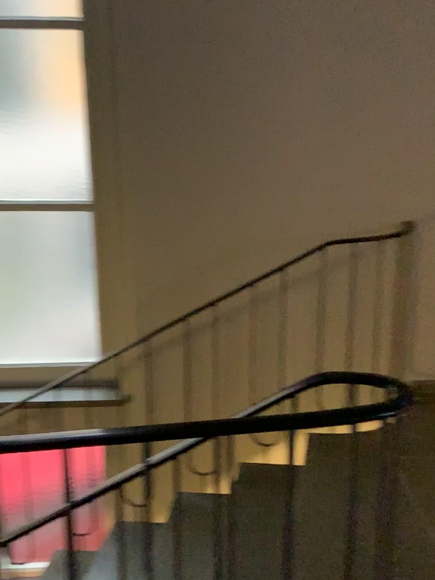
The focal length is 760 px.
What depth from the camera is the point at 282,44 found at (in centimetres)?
350

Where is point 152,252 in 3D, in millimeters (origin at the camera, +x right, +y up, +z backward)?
(-317, 182, -3745)

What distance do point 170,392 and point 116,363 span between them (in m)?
0.31

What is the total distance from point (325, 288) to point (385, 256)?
1.13 ft

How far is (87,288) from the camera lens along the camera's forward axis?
4.04 metres

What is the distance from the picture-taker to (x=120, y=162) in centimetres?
366

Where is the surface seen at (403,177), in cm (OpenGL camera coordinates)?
(91, 55, -367)

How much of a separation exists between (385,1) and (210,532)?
98.1 inches

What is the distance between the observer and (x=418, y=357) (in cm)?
390

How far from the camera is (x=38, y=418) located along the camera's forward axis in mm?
4006

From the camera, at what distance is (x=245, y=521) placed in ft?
10.5

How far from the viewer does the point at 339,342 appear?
3849 mm

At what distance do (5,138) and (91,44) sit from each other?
63 cm

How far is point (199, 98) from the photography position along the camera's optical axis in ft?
11.7

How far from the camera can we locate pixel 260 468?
136 inches

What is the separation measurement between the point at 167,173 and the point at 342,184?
0.85 meters

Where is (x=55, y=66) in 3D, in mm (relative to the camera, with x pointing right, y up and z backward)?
(-789, 1093, -3748)
